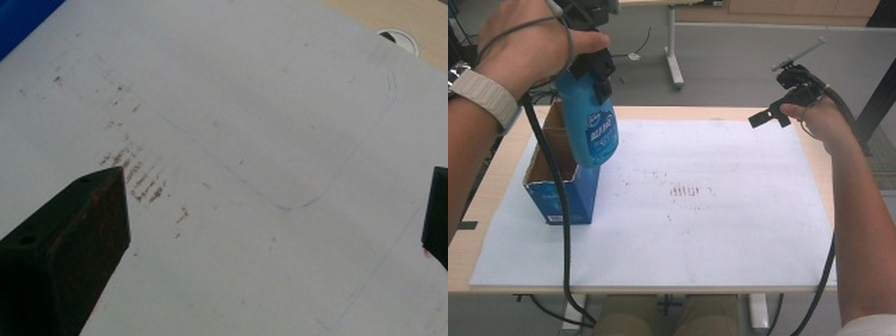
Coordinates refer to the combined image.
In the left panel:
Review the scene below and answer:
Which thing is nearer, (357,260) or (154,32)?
(357,260)

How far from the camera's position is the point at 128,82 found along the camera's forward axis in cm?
40.8

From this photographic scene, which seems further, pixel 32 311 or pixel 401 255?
pixel 401 255

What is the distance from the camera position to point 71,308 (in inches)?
2.77

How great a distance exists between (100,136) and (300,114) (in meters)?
0.22

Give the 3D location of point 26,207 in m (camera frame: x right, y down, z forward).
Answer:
(-0.210, 0.042, 0.380)

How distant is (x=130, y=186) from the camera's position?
0.37 m

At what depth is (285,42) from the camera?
15.51 inches

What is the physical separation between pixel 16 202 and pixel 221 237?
22.6 centimetres

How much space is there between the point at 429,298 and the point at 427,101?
0.638ft

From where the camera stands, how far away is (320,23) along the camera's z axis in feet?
1.30

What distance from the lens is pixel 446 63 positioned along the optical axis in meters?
0.38

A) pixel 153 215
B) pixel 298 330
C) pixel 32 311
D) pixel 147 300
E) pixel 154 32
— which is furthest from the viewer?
pixel 154 32

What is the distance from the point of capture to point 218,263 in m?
0.33

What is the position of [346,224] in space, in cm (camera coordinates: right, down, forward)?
(11.7, 5.4, 32.6)

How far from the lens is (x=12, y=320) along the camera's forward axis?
0.220 ft

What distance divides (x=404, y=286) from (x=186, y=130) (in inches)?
10.28

